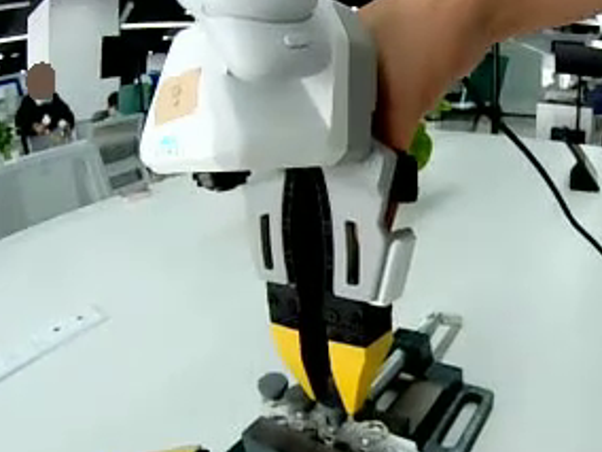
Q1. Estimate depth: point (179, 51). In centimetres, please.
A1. 14.3

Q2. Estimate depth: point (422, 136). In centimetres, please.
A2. 69.7

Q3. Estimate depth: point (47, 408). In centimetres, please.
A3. 33.7

